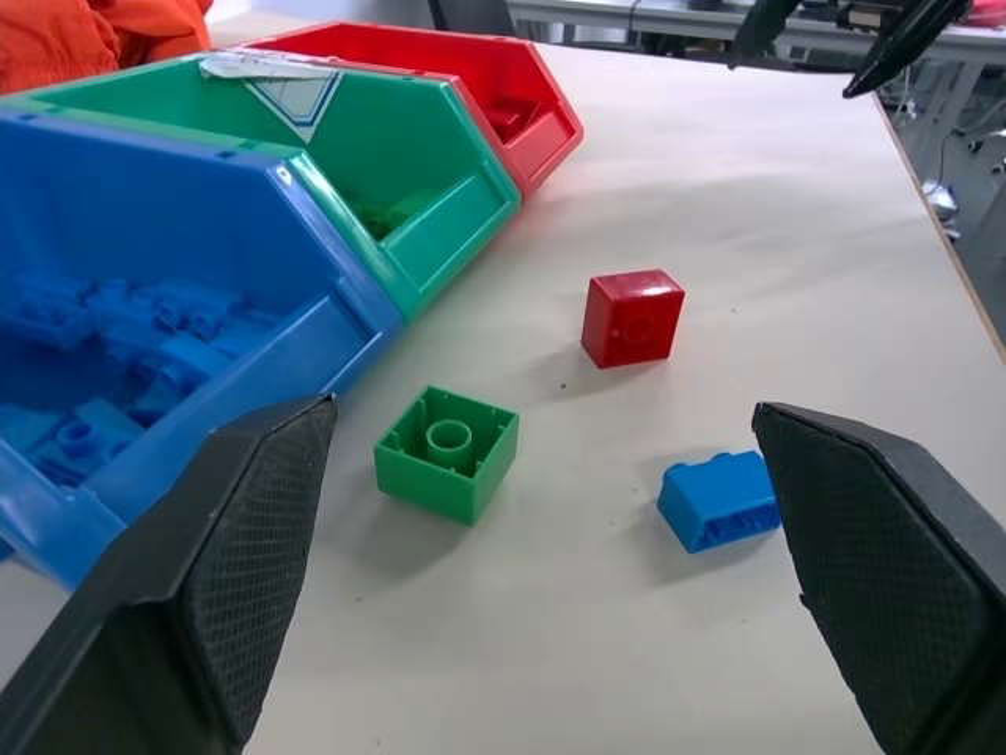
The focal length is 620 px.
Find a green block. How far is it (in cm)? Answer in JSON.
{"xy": [447, 453], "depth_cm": 17.8}
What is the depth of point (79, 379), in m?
0.218
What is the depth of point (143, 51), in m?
0.556
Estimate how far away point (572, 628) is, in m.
0.159
